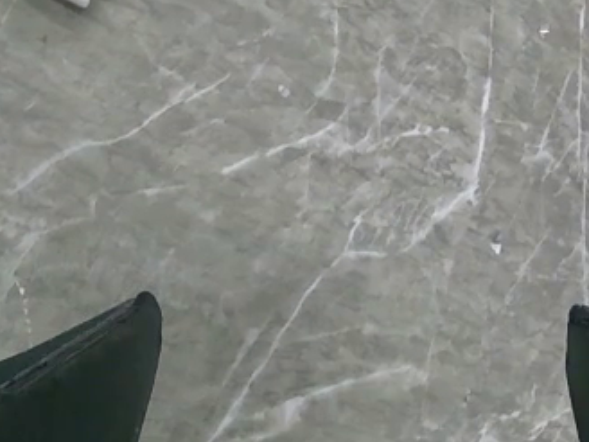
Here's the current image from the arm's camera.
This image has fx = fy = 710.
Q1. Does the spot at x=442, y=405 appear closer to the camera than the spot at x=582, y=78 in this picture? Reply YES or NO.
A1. YES

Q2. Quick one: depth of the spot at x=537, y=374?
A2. approx. 453 millimetres

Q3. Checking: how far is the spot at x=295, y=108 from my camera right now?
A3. approx. 415 millimetres

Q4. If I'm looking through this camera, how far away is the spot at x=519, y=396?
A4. approx. 441 millimetres

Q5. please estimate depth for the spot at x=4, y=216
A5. approx. 329 millimetres

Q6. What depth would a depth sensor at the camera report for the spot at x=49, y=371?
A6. approx. 108 millimetres

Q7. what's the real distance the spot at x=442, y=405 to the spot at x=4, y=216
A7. approx. 257 millimetres

